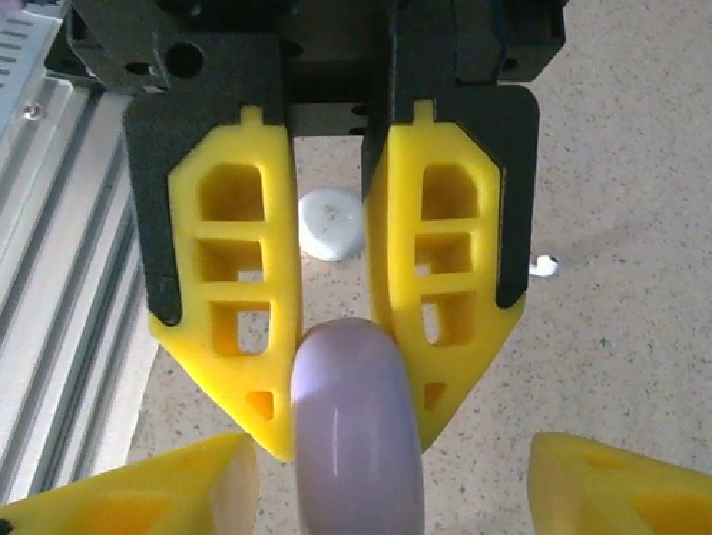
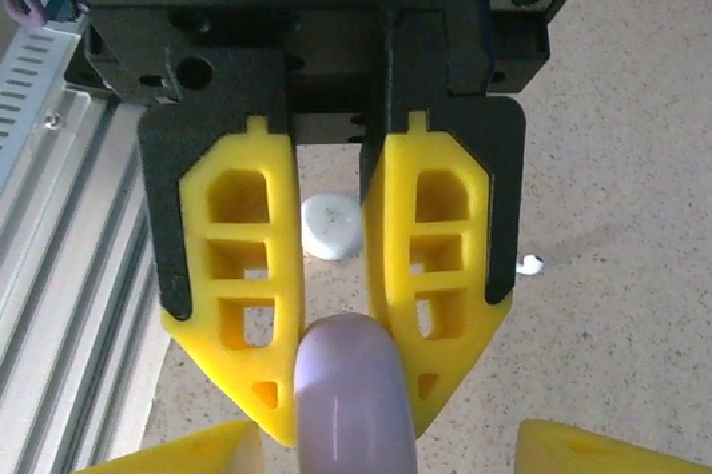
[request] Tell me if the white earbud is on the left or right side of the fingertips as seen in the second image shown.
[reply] right
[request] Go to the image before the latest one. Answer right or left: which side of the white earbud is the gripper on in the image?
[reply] left
